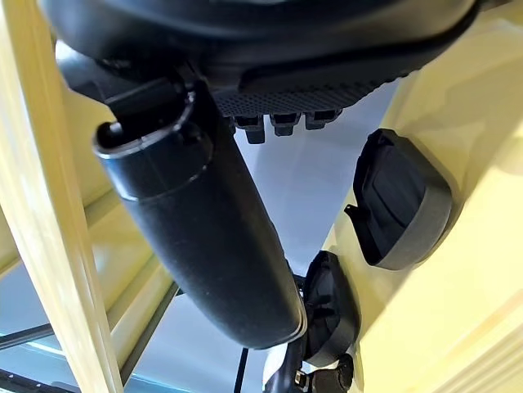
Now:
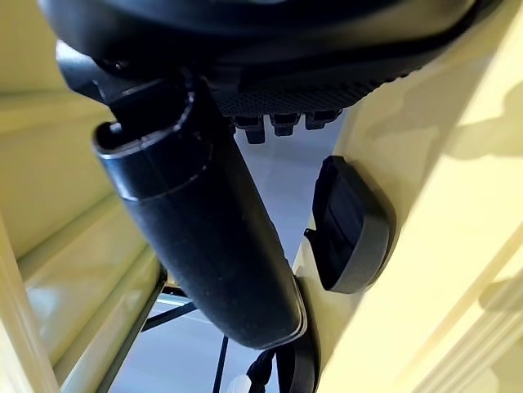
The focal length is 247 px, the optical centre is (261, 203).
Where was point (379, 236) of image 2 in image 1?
[439, 210]
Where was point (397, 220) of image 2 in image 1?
[460, 195]
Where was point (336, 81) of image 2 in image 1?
on the gripper
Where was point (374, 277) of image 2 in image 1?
[427, 254]
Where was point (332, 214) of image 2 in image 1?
[377, 190]
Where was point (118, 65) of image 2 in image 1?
on the gripper
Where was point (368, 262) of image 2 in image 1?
[424, 237]
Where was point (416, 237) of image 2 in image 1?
[484, 212]
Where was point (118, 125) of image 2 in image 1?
on the gripper
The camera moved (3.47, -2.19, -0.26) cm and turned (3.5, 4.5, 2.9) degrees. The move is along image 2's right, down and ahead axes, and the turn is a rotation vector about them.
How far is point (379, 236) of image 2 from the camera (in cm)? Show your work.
Match in image 1: (439, 210)
Lens distortion: small
Without the rotation = (439, 210) rotated by (-3.5, -4.5, -2.9) degrees = (412, 216)
Disparity in x = 412 - 379 = 33 px
Pixels from centre = 412 - 261 = 151 px
Depth = (focal length * move right - pixels from centre * move ahead) / disparity = (247 * 3.47 - 151 * (-0.26)) / 33 = (857.09 - (-39.26)) / 33 = 896.35 / 33 = 27.2 cm
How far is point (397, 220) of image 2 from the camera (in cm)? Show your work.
Match in image 1: (460, 195)
Lens distortion: small
Without the rotation = (460, 195) rotated by (-3.5, -4.5, -2.9) degrees = (429, 201)
Disparity in x = 429 - 397 = 32 px
Pixels from centre = 429 - 261 = 168 px
Depth = (focal length * move right - pixels from centre * move ahead) / disparity = (247 * 3.47 - 168 * (-0.26)) / 32 = (857.09 - (-43.68)) / 32 = 900.77 / 32 = 28.1 cm
